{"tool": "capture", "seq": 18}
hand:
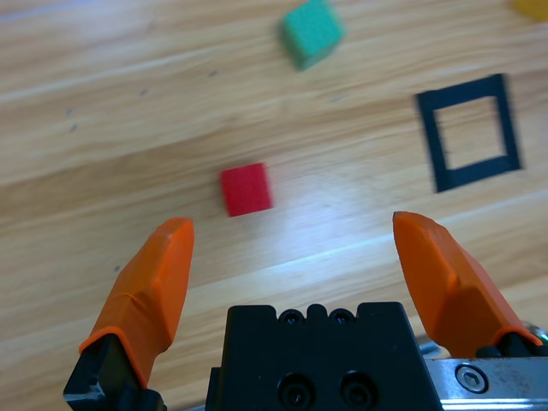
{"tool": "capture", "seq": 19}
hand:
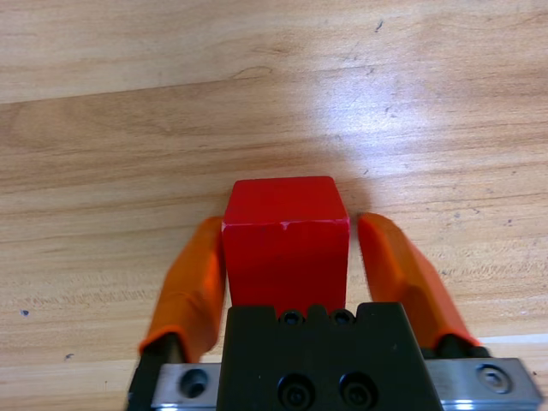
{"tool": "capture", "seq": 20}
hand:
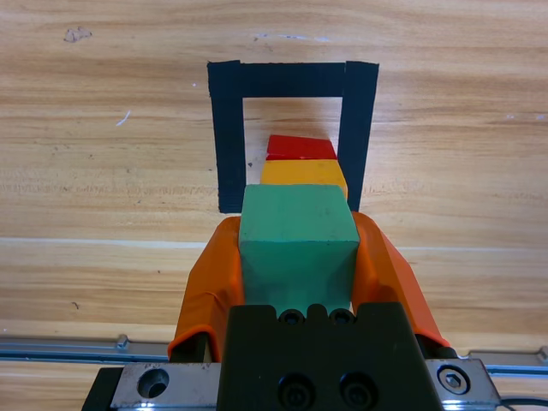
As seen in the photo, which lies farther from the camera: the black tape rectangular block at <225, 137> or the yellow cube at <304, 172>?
The black tape rectangular block
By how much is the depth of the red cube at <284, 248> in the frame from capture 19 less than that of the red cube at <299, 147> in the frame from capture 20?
9.7 cm
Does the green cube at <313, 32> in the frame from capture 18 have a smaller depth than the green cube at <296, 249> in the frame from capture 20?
No
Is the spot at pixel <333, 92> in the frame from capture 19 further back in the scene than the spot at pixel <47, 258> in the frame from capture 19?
No
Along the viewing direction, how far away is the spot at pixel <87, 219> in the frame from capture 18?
~31.4 cm
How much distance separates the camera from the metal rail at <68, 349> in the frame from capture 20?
~31.2 cm
